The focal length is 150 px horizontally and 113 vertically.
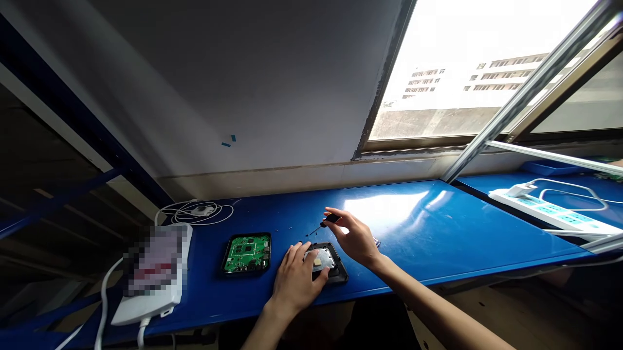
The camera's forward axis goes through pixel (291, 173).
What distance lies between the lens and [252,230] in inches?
17.27

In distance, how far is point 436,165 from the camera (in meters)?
0.69

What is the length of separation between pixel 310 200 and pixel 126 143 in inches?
25.19

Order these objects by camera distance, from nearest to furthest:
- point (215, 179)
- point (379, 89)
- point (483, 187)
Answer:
point (379, 89)
point (215, 179)
point (483, 187)

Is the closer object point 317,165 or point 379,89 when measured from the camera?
point 379,89

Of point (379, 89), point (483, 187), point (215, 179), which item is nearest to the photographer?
point (379, 89)

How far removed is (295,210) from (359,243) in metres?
0.28

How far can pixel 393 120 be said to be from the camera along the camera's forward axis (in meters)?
2.08

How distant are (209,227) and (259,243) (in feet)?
0.56

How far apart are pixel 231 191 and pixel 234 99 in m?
0.41

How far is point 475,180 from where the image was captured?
690mm

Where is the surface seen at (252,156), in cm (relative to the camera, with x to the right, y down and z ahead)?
(-13.3, -7.6, 52.5)

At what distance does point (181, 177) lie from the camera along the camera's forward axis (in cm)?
55.8

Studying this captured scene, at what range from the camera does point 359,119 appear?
1.569ft

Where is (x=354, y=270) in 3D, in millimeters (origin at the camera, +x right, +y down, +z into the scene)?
(142, 288, 343)

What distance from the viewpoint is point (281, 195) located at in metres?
0.63

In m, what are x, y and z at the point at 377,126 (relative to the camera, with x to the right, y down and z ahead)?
(1.190, -0.859, 2.128)

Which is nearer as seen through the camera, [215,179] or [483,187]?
[215,179]

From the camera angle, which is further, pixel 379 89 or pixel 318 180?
pixel 318 180

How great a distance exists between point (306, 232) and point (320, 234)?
0.127 ft

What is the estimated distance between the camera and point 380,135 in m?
2.30

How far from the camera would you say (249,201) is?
579 mm

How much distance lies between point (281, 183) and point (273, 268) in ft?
1.15
